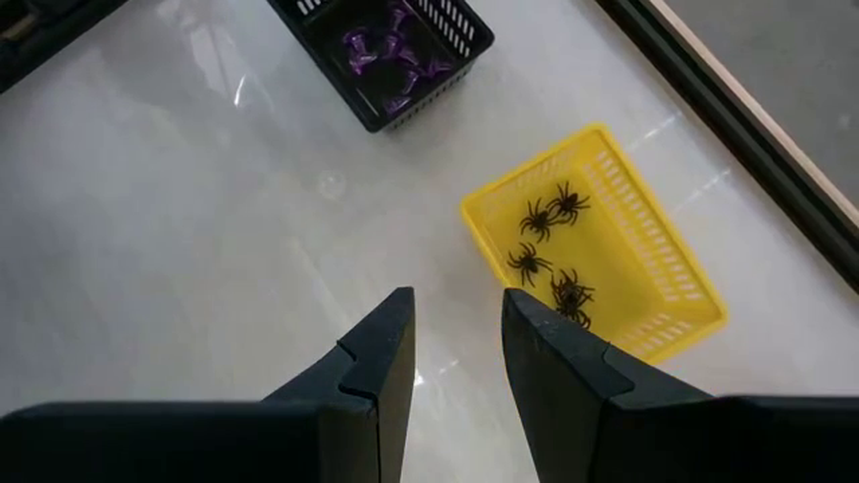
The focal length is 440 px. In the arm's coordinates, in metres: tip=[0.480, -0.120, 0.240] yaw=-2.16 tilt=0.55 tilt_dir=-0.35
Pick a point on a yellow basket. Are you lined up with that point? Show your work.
Yellow basket: at (654, 310)
Where the gripper would land: (483, 315)
Gap right in the image ~ 0.125 m
Gap up in the image ~ 0.003 m
Image right, in the arm's axes = (cos(yaw), sin(yaw)) = (cos(-2.16), sin(-2.16)) = (-0.556, -0.831)
Image up, in the arm's axes = (-sin(yaw), cos(yaw)) = (0.831, -0.556)
Move = gap right * image right + gap up * image up = 0.125 * (-0.556, -0.831) + 0.003 * (0.831, -0.556) = (-0.067, -0.106) m
Goal = tip + move = (0.480, -0.120) + (-0.067, -0.106) = (0.413, -0.226) m
Length of the move = sqrt((-0.067)**2 + (-0.106)**2) = 0.125 m
Lined up (within 0.02 m)? 0.125 >= 0.02, so no
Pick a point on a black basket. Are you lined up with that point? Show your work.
Black basket: at (448, 35)
Where the gripper would land: (483, 315)
Gap right in the image ~ -0.022 m
Gap up in the image ~ 0.222 m
Image right, in the arm's axes = (cos(yaw), sin(yaw)) = (cos(-2.16), sin(-2.16)) = (-0.556, -0.831)
Image up, in the arm's axes = (-sin(yaw), cos(yaw)) = (0.831, -0.556)
Move = gap right * image right + gap up * image up = -0.022 * (-0.556, -0.831) + 0.222 * (0.831, -0.556) = (0.197, -0.105) m
Goal = tip + move = (0.480, -0.120) + (0.197, -0.105) = (0.677, -0.225) m
Length of the move = sqrt(0.197**2 + (-0.105)**2) = 0.223 m
Lined up (within 0.02 m)? 0.223 >= 0.02, so no
